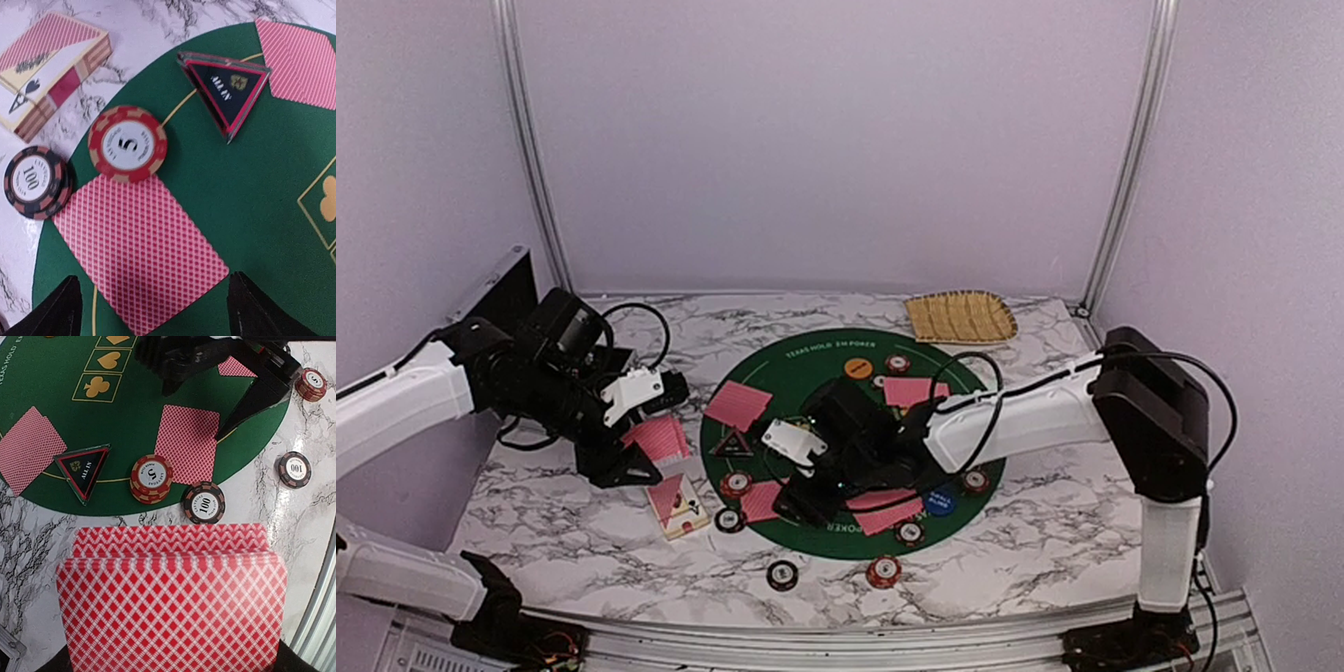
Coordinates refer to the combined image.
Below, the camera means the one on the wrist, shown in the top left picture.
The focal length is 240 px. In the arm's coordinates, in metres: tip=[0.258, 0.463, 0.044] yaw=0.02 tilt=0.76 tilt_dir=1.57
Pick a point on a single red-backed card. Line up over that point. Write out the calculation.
Single red-backed card: pixel (141, 248)
Where the gripper would land: (154, 279)
Gap right in the picture ~ -0.007 m
Gap up in the picture ~ 0.016 m
Picture right, in the arm's axes = (cos(yaw), sin(yaw)) = (cos(0.02), sin(0.02)) = (1.000, 0.020)
Picture up, in the arm's axes = (-sin(yaw), cos(yaw)) = (-0.020, 1.000)
Move = gap right * picture right + gap up * picture up = -0.007 * (1.000, 0.020) + 0.016 * (-0.020, 1.000) = (-0.007, 0.016) m
Target = tip + move = (0.258, 0.463) + (-0.007, 0.016) = (0.251, 0.479) m
Length of the move = sqrt((-0.007)**2 + 0.016**2) = 0.017 m
Lined up to begin with (within 0.02 m)? 0.017 < 0.02, so yes
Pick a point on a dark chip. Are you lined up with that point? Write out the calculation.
Dark chip: pixel (36, 182)
Where the gripper would land: (154, 279)
Gap right in the picture ~ -0.064 m
Gap up in the picture ~ 0.050 m
Picture right, in the arm's axes = (cos(yaw), sin(yaw)) = (cos(0.02), sin(0.02)) = (1.000, 0.020)
Picture up, in the arm's axes = (-sin(yaw), cos(yaw)) = (-0.020, 1.000)
Move = gap right * picture right + gap up * picture up = -0.064 * (1.000, 0.020) + 0.050 * (-0.020, 1.000) = (-0.065, 0.049) m
Target = tip + move = (0.258, 0.463) + (-0.065, 0.049) = (0.193, 0.512) m
Length of the move = sqrt((-0.065)**2 + 0.049**2) = 0.081 m
Lined up (within 0.02 m)? 0.081 >= 0.02, so no
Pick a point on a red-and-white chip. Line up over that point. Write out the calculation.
Red-and-white chip: pixel (127, 143)
Where the gripper would land: (154, 279)
Gap right in the picture ~ -0.013 m
Gap up in the picture ~ 0.069 m
Picture right, in the arm's axes = (cos(yaw), sin(yaw)) = (cos(0.02), sin(0.02)) = (1.000, 0.020)
Picture up, in the arm's axes = (-sin(yaw), cos(yaw)) = (-0.020, 1.000)
Move = gap right * picture right + gap up * picture up = -0.013 * (1.000, 0.020) + 0.069 * (-0.020, 1.000) = (-0.014, 0.069) m
Target = tip + move = (0.258, 0.463) + (-0.014, 0.069) = (0.244, 0.532) m
Length of the move = sqrt((-0.014)**2 + 0.069**2) = 0.070 m
Lined up to begin with (within 0.02 m)? 0.070 >= 0.02, so no
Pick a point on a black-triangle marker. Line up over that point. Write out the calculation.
Black-triangle marker: pixel (229, 87)
Where the gripper would land: (154, 279)
Gap right in the picture ~ 0.050 m
Gap up in the picture ~ 0.113 m
Picture right, in the arm's axes = (cos(yaw), sin(yaw)) = (cos(0.02), sin(0.02)) = (1.000, 0.020)
Picture up, in the arm's axes = (-sin(yaw), cos(yaw)) = (-0.020, 1.000)
Move = gap right * picture right + gap up * picture up = 0.050 * (1.000, 0.020) + 0.113 * (-0.020, 1.000) = (0.048, 0.114) m
Target = tip + move = (0.258, 0.463) + (0.048, 0.114) = (0.306, 0.577) m
Length of the move = sqrt(0.048**2 + 0.114**2) = 0.124 m
Lined up to begin with (within 0.02 m)? 0.124 >= 0.02, so no
